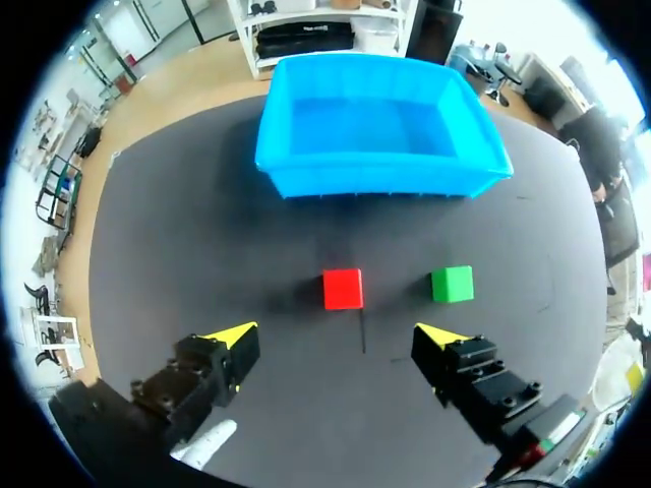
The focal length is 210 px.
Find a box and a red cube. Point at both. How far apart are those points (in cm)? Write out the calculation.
Box: at (376, 179), depth ~ 17.6 cm
Red cube: at (344, 290), depth ~ 16.4 cm
Difference in the image plane ~ 9.6 cm
Depth difference = 17.6 - 16.4 = 1.2 cm
Total distance = sqrt(difference in the image plane**2 + depth difference**2) = sqrt(9.6**2 + 1.2**2) = 9.7 cm
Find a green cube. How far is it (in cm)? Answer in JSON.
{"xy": [453, 284], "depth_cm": 16.2}
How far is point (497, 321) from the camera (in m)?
0.181
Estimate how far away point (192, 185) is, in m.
0.215
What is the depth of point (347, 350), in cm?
17.9
